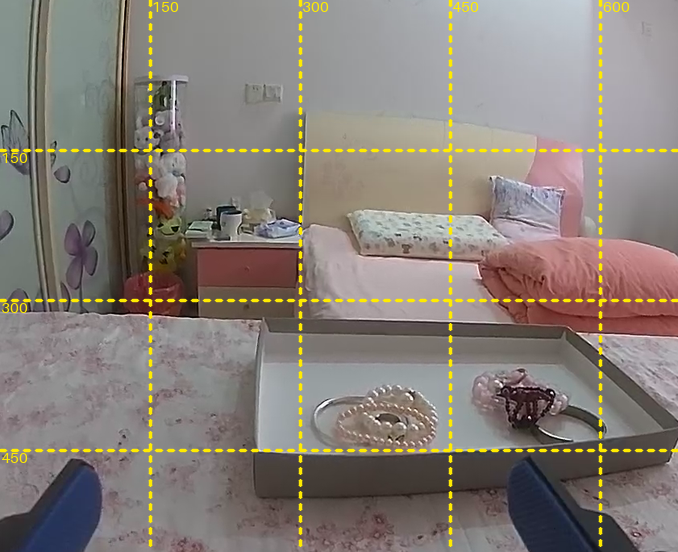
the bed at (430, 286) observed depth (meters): 1.7
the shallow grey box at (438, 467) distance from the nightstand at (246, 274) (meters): 1.9
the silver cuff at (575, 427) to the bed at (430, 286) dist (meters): 1.3
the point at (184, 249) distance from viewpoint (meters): 2.1
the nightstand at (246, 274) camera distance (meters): 2.1
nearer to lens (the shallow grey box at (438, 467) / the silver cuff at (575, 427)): shallow grey box
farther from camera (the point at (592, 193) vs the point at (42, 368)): point at (592, 193)
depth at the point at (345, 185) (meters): 2.3
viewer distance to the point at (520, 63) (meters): 2.3
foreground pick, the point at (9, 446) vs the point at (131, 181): point at (9, 446)
